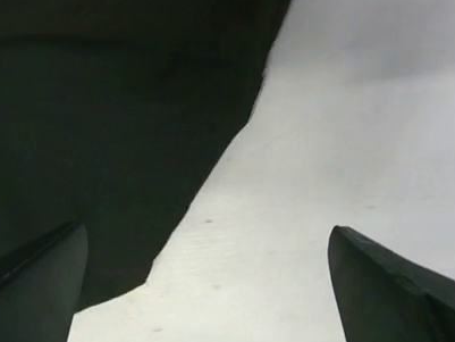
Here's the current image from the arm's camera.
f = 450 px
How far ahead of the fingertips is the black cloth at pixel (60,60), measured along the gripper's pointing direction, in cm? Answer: about 7.1 centimetres
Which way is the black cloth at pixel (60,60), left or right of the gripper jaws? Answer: left
